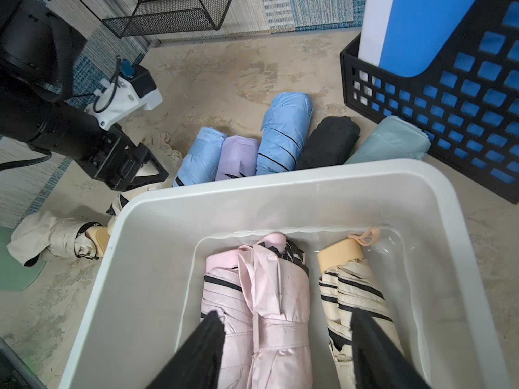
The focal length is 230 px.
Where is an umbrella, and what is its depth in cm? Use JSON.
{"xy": [273, 268], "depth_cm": 23.8}
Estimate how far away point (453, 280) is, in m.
0.14
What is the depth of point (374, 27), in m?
0.28
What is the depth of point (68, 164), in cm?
60.4
